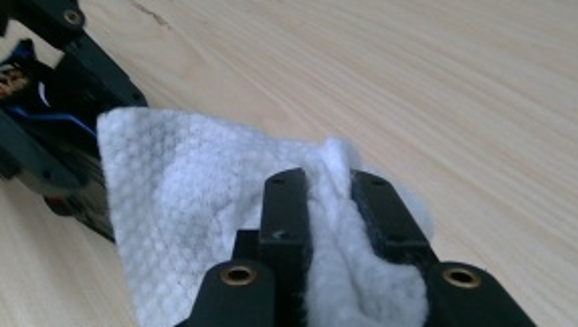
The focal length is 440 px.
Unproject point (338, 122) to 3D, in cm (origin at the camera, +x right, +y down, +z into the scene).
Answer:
(2.6, -2.2, 23.6)

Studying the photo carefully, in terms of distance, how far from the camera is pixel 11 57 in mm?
166

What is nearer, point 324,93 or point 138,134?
point 138,134

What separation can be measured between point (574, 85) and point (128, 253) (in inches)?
10.07

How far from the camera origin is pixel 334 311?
72 mm

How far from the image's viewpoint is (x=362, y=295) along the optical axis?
0.075m

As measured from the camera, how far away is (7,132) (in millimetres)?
140

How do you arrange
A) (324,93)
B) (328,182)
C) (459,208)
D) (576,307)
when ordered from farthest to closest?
(324,93), (459,208), (576,307), (328,182)

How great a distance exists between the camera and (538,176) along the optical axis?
20.6 centimetres

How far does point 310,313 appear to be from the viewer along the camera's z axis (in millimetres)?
75

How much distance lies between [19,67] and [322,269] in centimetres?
14.8

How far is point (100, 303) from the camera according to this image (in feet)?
0.544

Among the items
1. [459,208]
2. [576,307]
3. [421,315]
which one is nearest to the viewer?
[421,315]

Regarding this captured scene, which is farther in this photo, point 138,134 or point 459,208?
point 459,208

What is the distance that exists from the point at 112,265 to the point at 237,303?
13.4 centimetres

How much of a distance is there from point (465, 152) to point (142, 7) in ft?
0.839

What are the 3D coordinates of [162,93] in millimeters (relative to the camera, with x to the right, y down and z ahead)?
(-74, -41, 257)

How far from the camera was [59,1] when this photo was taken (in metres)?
0.160

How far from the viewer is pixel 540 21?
30.4 cm

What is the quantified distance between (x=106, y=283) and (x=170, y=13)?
222 mm

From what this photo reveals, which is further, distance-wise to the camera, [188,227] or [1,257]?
[1,257]

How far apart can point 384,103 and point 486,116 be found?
5.3 cm

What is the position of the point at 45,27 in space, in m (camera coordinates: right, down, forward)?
(-0.091, -0.051, 0.163)
